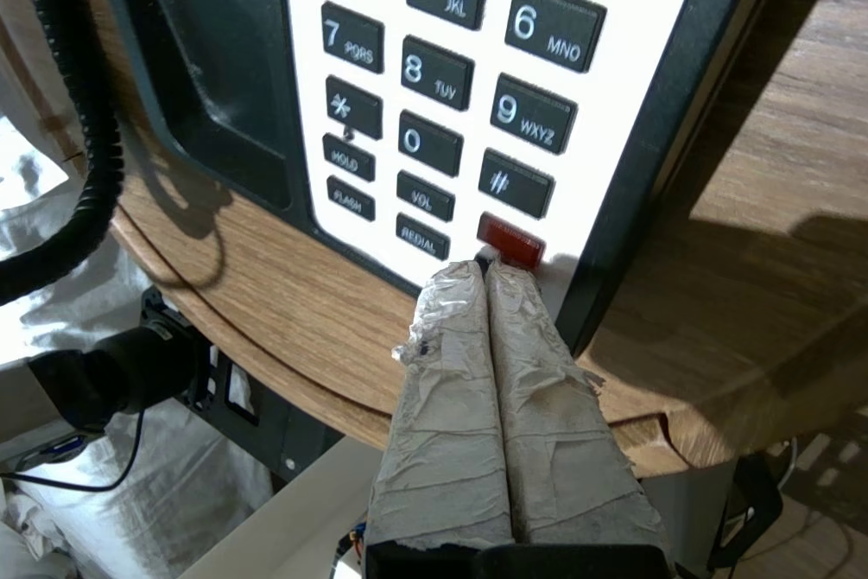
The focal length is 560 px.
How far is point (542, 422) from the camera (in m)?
0.087
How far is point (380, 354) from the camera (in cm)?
22.5
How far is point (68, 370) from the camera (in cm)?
50.3
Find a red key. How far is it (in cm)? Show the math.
Pixel: (510, 239)
Edge pixels: (477, 228), (541, 260)
Span in the image = sqrt((541 - 477)**2 + (260 - 228)**2) = 72 px
True span ~ 1.5 cm
Depth = focal length * true span / span in the image = 560 * 1.5 / 72 = 11.7 cm
